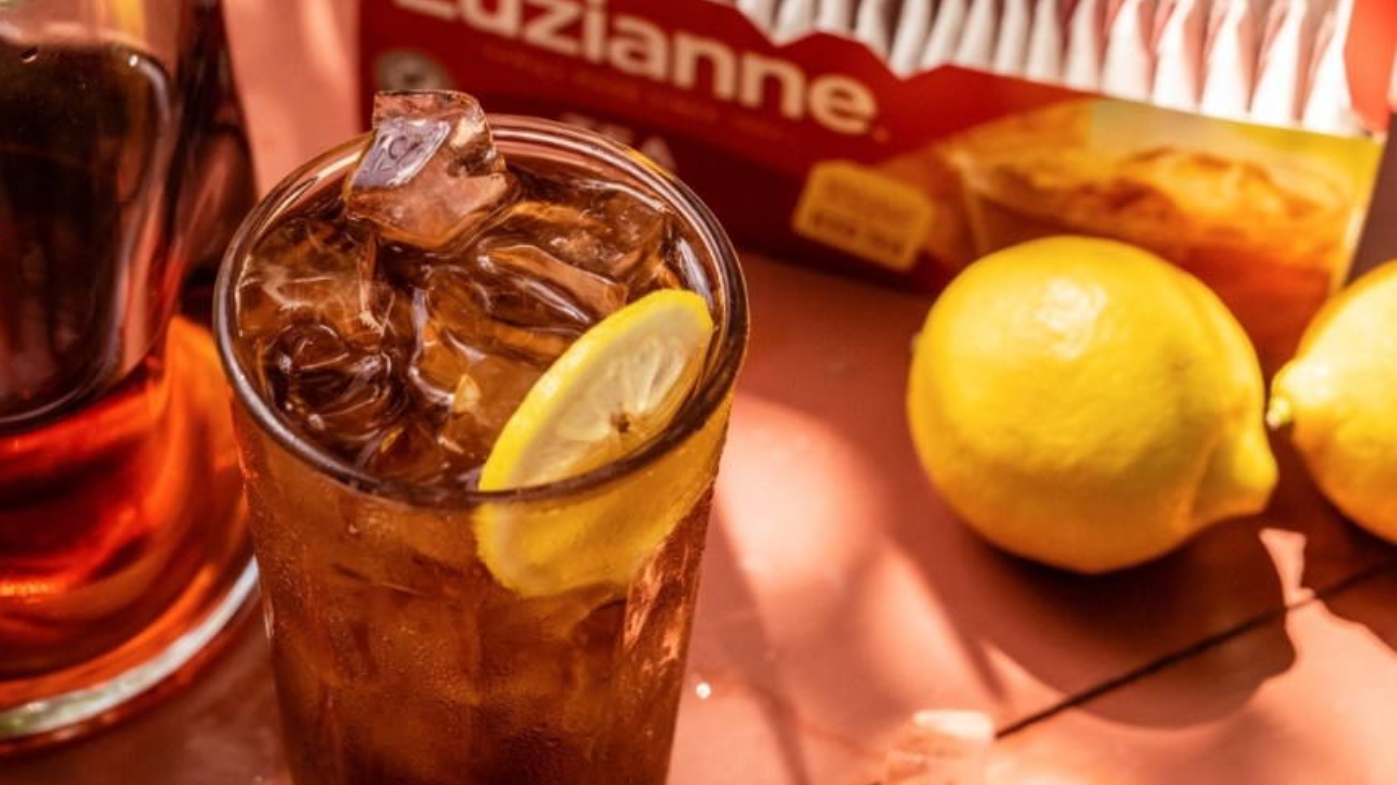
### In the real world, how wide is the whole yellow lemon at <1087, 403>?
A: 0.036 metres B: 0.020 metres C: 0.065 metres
C

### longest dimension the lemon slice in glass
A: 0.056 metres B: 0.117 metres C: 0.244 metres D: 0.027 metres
A

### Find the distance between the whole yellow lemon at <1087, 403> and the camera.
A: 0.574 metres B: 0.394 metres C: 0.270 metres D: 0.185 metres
A

